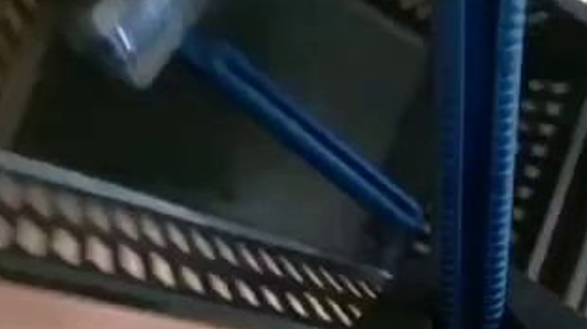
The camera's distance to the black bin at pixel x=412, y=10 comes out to 0.186 m.
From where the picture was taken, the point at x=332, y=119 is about 0.194 m away.
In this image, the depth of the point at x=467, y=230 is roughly 0.067 m.
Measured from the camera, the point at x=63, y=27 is 0.166 m away.
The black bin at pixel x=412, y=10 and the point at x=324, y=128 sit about 0.046 m from each other.
